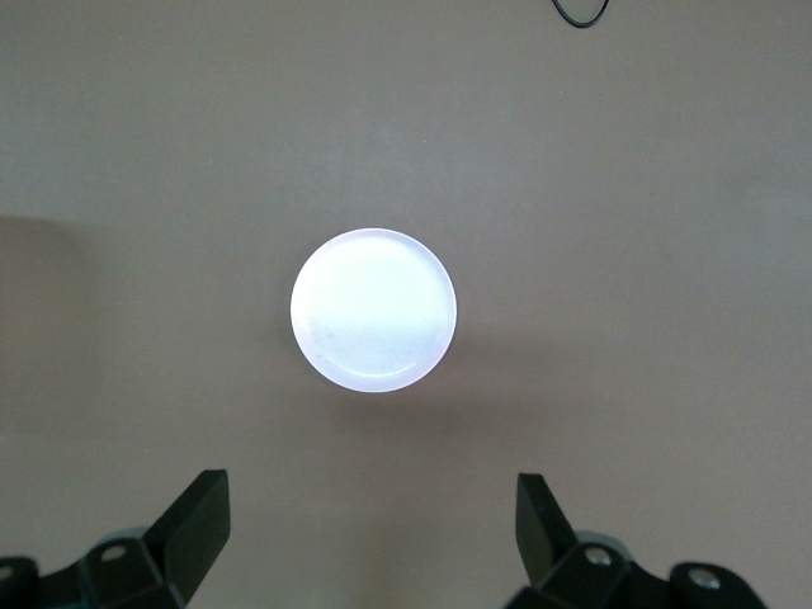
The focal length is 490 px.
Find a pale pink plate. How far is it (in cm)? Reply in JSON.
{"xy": [374, 311], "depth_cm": 56.4}
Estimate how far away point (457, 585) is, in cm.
60.2
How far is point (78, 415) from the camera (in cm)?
58.3
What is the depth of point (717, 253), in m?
0.563
